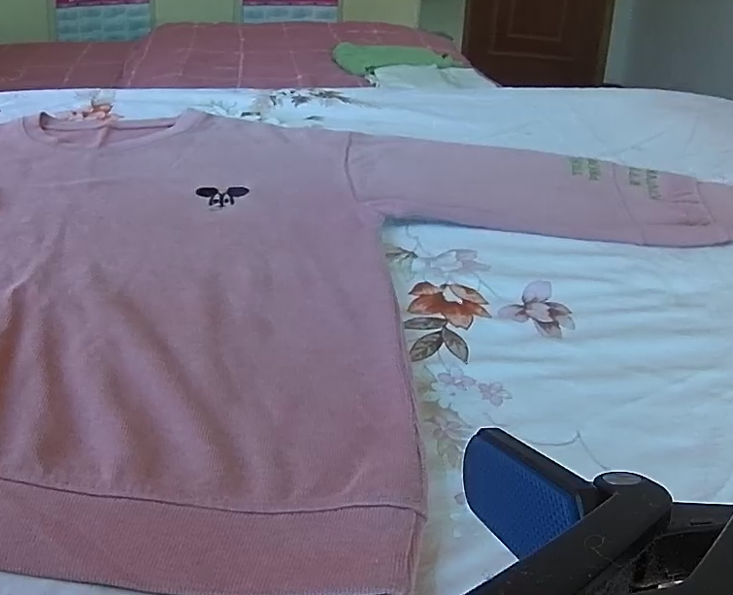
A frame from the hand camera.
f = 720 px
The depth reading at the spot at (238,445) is 11.6 inches.
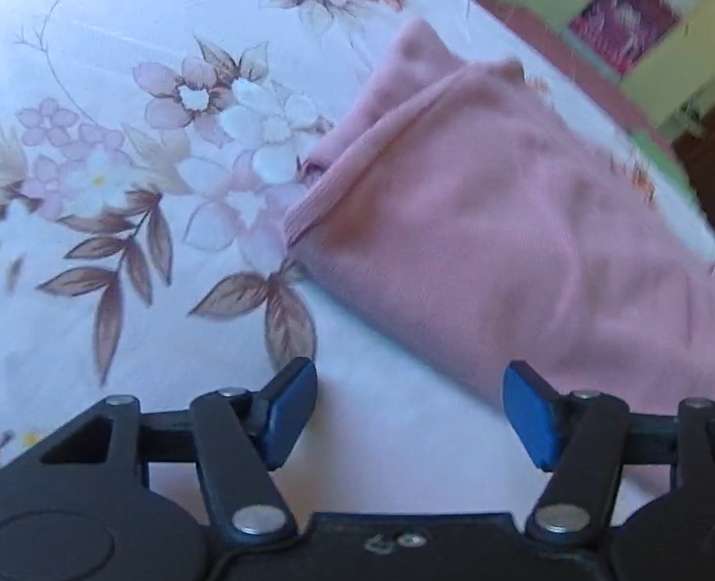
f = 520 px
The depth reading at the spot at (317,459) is 5.6 inches.
